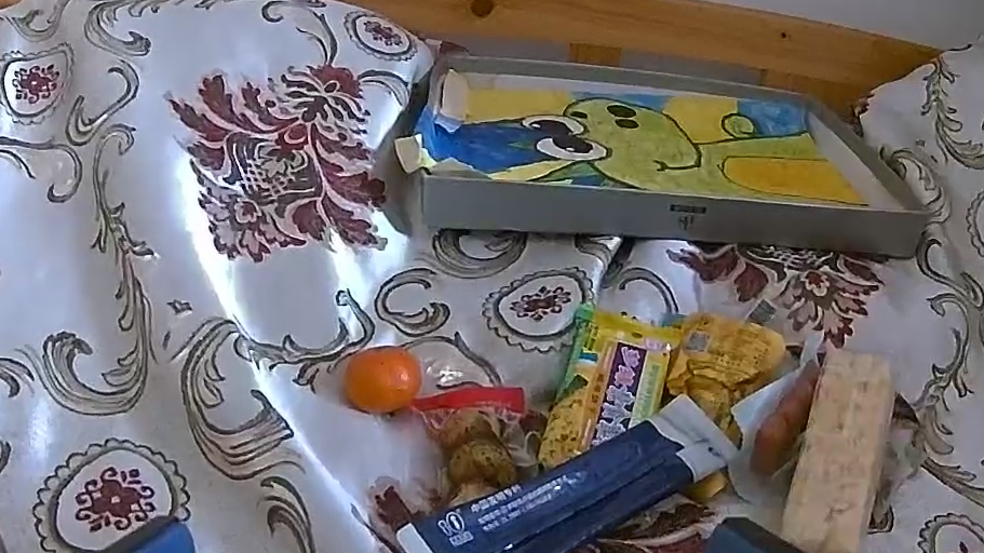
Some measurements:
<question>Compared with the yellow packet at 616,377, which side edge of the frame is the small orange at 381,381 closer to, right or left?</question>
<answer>left</answer>
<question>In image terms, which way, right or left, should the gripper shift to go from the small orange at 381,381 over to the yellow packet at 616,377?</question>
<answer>right</answer>
